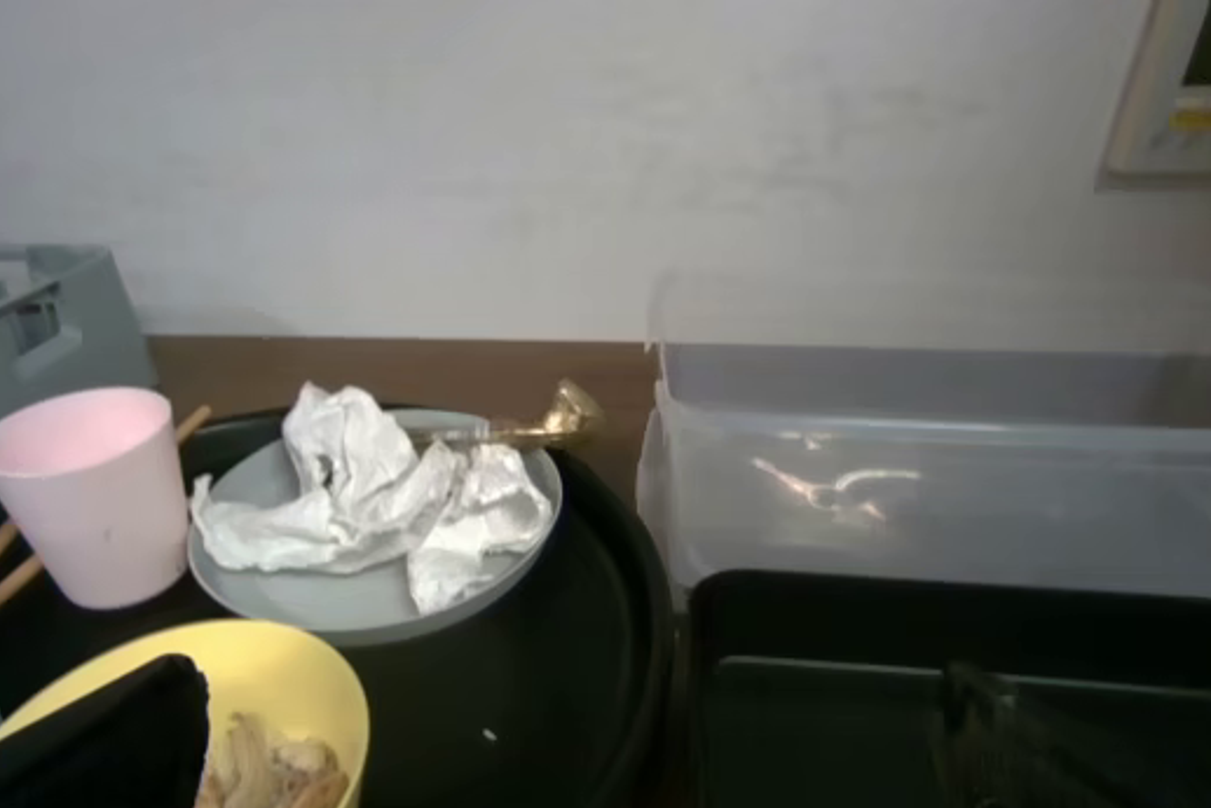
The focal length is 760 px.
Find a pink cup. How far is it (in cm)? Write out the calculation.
Pixel: (113, 530)
Edge pixels: (65, 396), (102, 606)
Apparent span = sqrt((102 - 65)**2 + (606 - 396)**2) = 213 px
Physical span ~ 9.9 cm
Distance = focal length * physical span / apparent span = 760 * 9.9 / 213 = 35.3 cm
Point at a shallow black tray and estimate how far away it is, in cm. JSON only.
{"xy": [546, 675], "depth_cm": 31.4}
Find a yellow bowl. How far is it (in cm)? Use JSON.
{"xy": [279, 678], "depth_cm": 26.7}
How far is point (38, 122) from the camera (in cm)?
57.7
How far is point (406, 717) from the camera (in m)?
0.297
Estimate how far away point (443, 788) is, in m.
0.270
